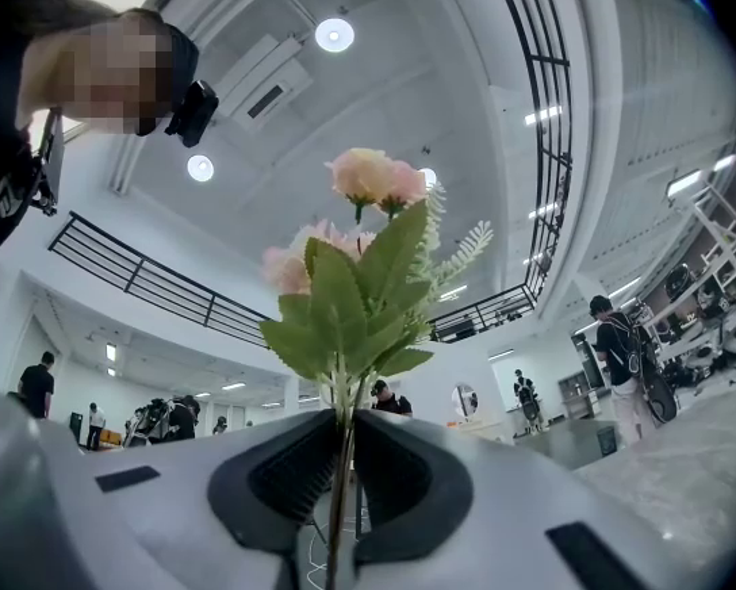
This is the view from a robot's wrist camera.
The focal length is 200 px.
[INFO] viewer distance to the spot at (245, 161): 344 cm
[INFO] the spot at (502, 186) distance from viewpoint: 448 cm
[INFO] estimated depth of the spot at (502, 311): 504 cm
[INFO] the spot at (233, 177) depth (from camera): 362 cm
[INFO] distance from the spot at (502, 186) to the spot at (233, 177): 638 cm
